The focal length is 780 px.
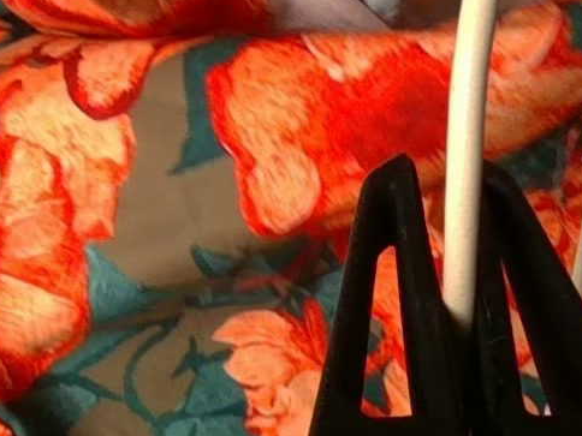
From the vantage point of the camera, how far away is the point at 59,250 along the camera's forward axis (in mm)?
315

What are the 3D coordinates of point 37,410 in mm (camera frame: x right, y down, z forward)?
(-93, 71, 298)

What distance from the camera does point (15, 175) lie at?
31.4 centimetres

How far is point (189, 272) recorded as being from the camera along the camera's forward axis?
0.312m

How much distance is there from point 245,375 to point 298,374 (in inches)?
0.82

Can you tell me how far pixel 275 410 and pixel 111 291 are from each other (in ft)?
0.261

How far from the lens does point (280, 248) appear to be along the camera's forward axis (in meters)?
0.315

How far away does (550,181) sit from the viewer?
35.9 centimetres

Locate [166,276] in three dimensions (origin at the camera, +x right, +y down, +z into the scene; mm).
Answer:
(-48, 23, 313)

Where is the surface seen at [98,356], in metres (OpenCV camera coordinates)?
(-0.074, 0.053, 0.309)

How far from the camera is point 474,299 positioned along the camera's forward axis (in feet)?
0.310

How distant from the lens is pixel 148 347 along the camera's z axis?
0.310 meters

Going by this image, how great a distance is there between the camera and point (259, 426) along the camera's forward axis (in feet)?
1.000

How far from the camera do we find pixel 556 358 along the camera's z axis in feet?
0.292
